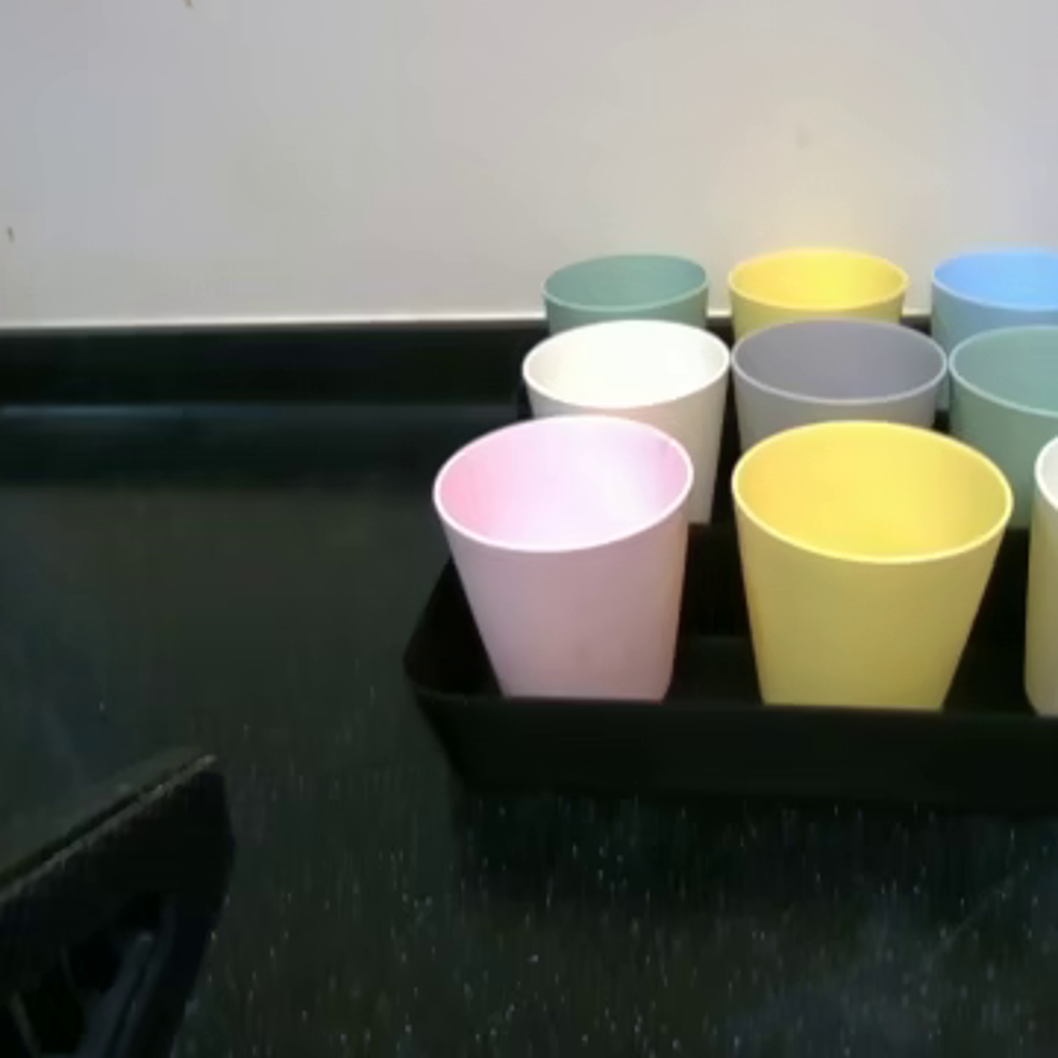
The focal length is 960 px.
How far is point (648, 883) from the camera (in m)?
0.263
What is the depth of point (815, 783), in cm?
27.2
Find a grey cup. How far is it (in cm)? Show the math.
Pixel: (818, 368)
Opposite edges: (737, 389), (944, 365)
Size in the image = √((944 − 737)² + (389 − 365)²) = 208 px
Actual size ≈ 7.6 cm
Distance = focal length × actual size ÷ size in the image = 960 × 7.6 ÷ 208 = 35.1 cm
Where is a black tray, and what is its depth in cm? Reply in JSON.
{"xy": [983, 753], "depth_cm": 25.5}
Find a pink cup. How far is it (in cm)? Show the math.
Pixel: (565, 489)
Opposite edges: (557, 696), (566, 417)
Size in the image = √((566 − 557)² + (696 − 417)²) = 279 px
Actual size ≈ 8.5 cm
Distance = focal length × actual size ÷ size in the image = 960 × 8.5 ÷ 279 = 29.2 cm
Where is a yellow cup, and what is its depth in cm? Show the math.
Pixel: (871, 498)
Opposite edges: (871, 424), (871, 703)
Size in the image = 703 − 424 = 279 px
Actual size ≈ 8.3 cm
Distance = focal length × actual size ÷ size in the image = 960 × 8.3 ÷ 279 = 28.6 cm
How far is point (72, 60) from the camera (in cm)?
46.3
